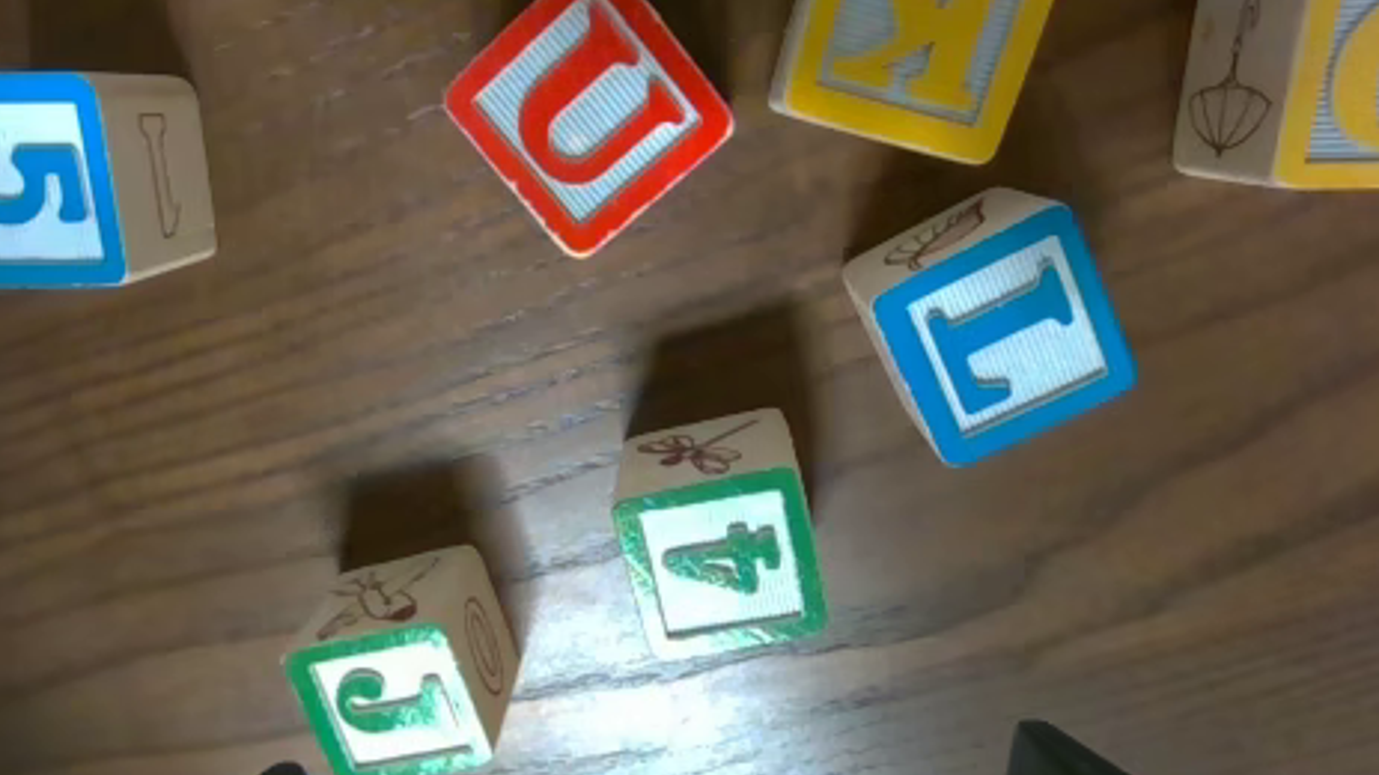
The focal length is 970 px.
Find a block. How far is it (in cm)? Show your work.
Pixel: (588, 105)
Endpoints: (516, 18), (663, 194)
Apparent size = sqrt((663 - 516)^2 + (194 - 18)^2) = 229 px
Physical size ≈ 3.0 cm
Depth = focal length * physical size / apparent size = 970 * 3.0 / 229 = 12.7 cm
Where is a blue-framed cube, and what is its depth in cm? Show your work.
Pixel: (978, 293)
Endpoints: (892, 371), (1096, 274)
Apparent size = sqrt((1096 - 892)^2 + (371 - 274)^2) = 226 px
Physical size ≈ 3.1 cm
Depth = focal length * physical size / apparent size = 970 * 3.1 / 226 = 13.3 cm
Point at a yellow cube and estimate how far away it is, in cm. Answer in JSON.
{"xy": [918, 22], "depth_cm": 12.6}
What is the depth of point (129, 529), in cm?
19.3
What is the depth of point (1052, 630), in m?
0.189
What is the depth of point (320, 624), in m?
0.172
